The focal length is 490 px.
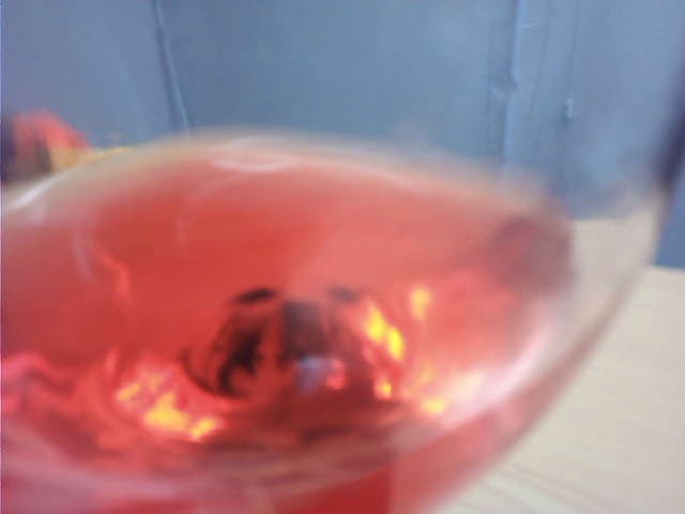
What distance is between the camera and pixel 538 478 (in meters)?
0.302

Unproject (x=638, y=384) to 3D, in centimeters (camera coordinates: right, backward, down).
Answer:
(21.9, -37.0, 9.8)

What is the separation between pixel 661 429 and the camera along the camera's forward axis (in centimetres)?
32.6

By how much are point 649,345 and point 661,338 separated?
0.019 m

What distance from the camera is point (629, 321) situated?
17.67 inches

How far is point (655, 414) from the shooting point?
339 mm

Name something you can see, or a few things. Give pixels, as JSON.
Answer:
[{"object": "blurred goblet bowl", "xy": [301, 267]}]

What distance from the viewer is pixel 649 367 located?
386 millimetres

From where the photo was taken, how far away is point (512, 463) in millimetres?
315

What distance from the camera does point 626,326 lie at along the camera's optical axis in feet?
1.456

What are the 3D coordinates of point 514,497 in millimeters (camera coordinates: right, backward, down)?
(99, -292, 144)

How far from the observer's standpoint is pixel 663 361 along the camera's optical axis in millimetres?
392

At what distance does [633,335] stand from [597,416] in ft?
0.391
